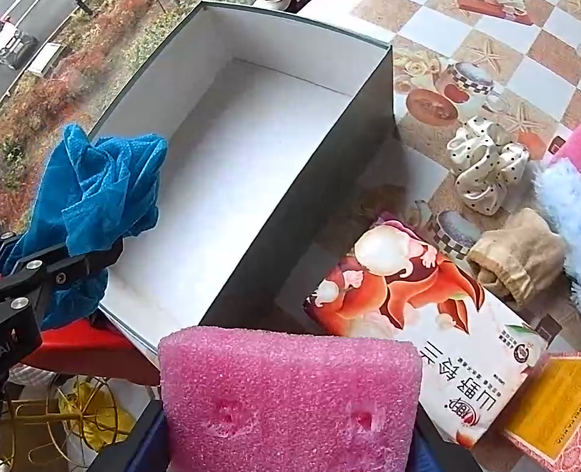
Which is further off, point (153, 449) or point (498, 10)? point (498, 10)
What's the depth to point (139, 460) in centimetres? 7.8
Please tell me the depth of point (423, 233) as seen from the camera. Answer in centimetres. 32.5
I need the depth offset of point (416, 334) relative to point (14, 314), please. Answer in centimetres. 13.3
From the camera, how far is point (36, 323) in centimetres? 11.7
